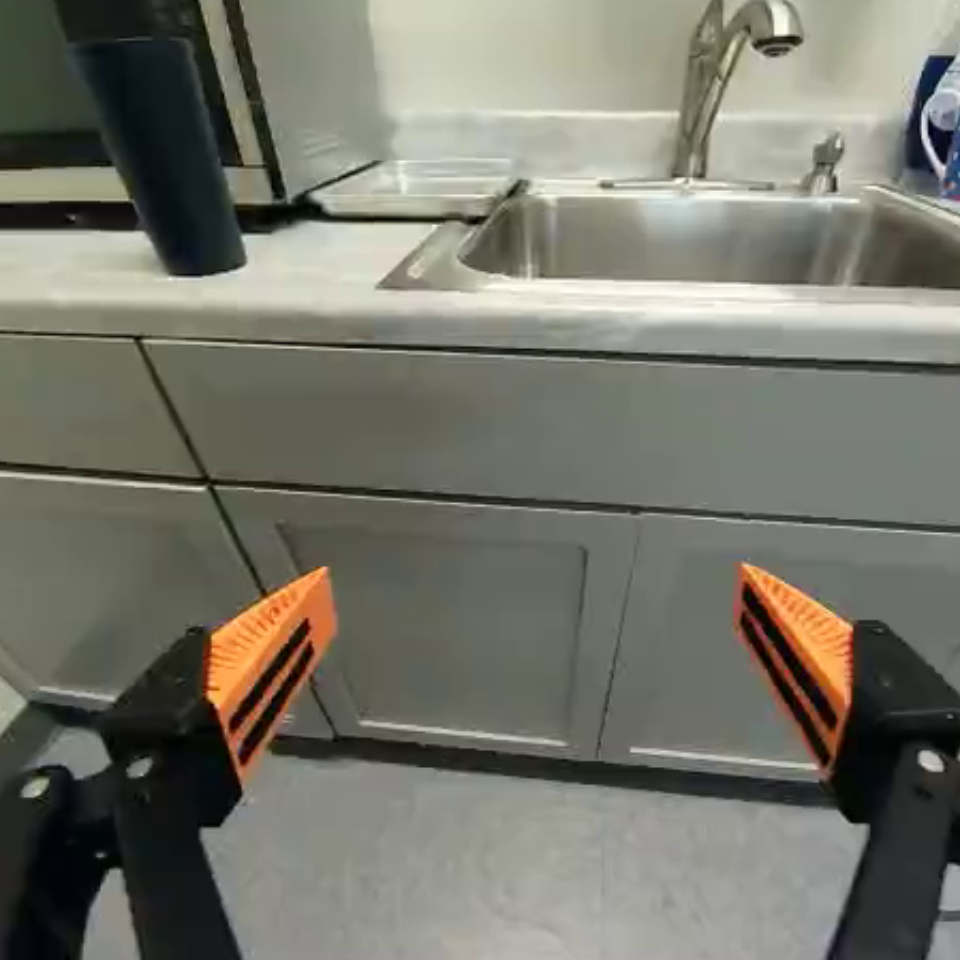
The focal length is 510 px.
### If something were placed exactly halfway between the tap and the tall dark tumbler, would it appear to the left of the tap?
yes

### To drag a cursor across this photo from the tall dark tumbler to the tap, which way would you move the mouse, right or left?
right

